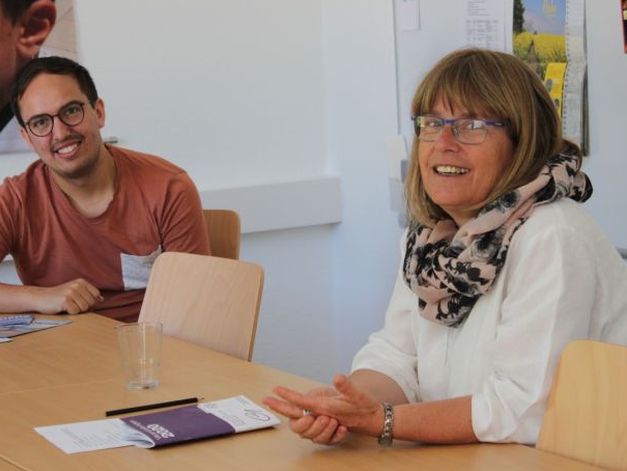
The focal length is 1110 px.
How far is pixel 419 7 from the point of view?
13.9 ft

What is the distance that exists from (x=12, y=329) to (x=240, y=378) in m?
0.86

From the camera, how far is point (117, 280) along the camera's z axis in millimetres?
3138

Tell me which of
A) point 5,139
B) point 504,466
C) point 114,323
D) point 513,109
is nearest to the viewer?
point 504,466

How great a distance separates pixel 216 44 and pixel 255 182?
2.02 feet

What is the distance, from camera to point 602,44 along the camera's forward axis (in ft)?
10.8

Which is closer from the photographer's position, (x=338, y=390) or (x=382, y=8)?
(x=338, y=390)

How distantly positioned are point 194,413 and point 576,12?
6.72ft

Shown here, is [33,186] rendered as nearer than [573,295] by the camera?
No

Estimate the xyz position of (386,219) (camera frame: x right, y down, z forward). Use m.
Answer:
(0.30, -0.07, 4.62)

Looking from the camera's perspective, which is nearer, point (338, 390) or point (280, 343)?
point (338, 390)

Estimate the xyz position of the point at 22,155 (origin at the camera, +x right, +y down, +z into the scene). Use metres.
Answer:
(-1.15, -0.32, 4.38)

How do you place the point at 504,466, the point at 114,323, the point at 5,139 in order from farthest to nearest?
1. the point at 5,139
2. the point at 114,323
3. the point at 504,466

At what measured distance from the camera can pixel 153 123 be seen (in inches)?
182

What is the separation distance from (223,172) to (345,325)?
2.93 feet

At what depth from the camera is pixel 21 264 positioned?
3233mm

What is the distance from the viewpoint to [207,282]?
2.66 metres

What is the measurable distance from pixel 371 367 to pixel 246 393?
0.97 ft

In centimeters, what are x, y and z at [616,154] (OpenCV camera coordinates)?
(88, -24, 327)

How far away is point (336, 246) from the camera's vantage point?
5020 millimetres

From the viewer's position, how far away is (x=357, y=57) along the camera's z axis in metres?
4.73

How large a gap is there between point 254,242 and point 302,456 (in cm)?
321

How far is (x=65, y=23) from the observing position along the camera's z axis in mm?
4395
